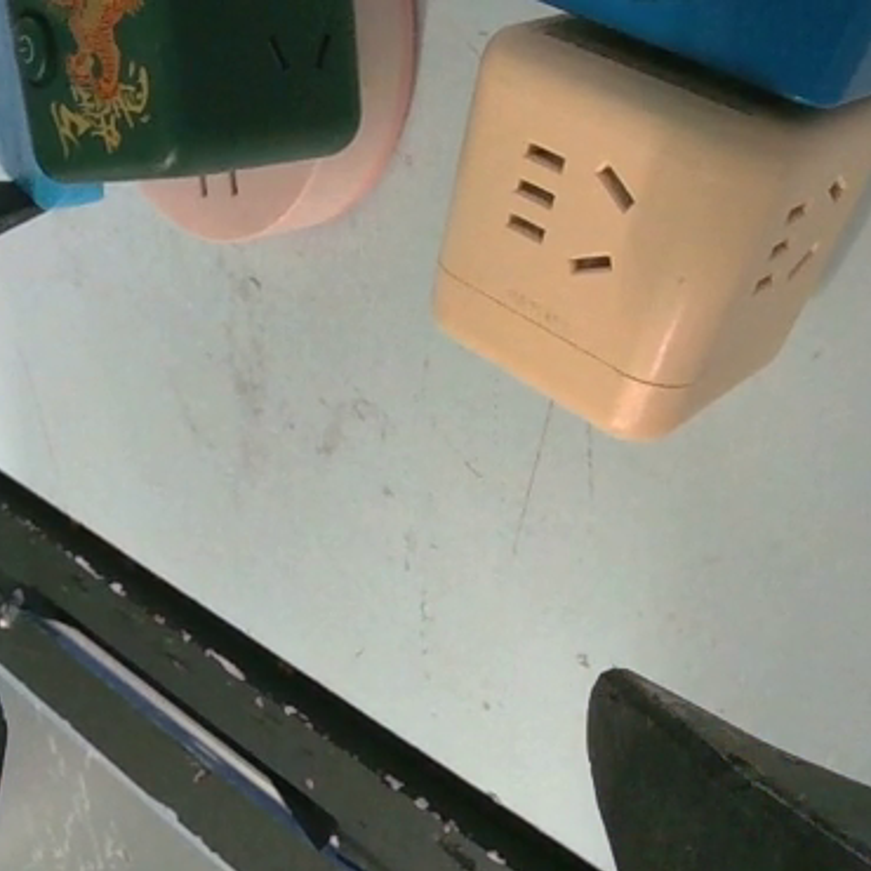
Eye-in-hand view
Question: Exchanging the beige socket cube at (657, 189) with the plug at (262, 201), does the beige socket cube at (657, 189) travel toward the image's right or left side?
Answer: Left

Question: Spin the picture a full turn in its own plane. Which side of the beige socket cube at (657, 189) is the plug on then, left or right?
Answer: Left

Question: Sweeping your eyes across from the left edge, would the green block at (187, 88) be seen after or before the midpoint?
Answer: Before

